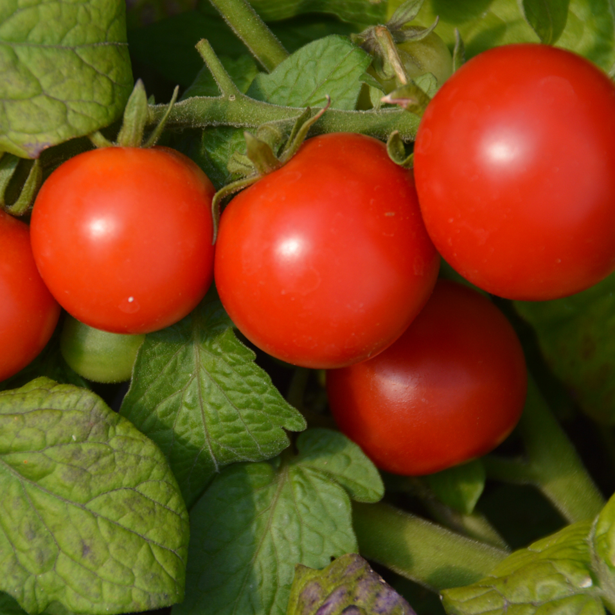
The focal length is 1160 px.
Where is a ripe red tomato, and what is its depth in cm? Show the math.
Location: (326, 253)
Opposite edges: (276, 355), (380, 142)
Span in pixels = √((380 - 276)² + (355 - 142)²) = 237 px
Actual span ≈ 3.4 cm
Depth = focal length · actual span / span in pixels = 1160 · 3.4 / 237 = 16.6 cm
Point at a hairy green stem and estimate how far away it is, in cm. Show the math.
Location: (283, 116)
Opposite edges: (153, 109), (417, 125)
Span in pixels = √((417 - 153)² + (125 - 109)²) = 264 px
Actual span ≈ 4.2 cm
Depth = focal length · actual span / span in pixels = 1160 · 4.2 / 264 = 18.5 cm
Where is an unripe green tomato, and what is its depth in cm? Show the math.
Location: (98, 351)
Opposite edges: (60, 337), (132, 364)
Span in pixels = √((132 - 60)² + (364 - 337)²) = 77 px
Actual span ≈ 1.3 cm
Depth = focal length · actual span / span in pixels = 1160 · 1.3 / 77 = 19.6 cm
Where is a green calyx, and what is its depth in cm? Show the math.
Location: (264, 156)
Opposite edges: (211, 207), (327, 96)
Span in pixels = √((327 - 211)² + (207 - 96)²) = 161 px
Actual span ≈ 2.4 cm
Depth = focal length · actual span / span in pixels = 1160 · 2.4 / 161 = 17.3 cm
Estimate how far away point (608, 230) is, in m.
0.155
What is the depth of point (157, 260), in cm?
17.0
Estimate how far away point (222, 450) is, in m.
0.197
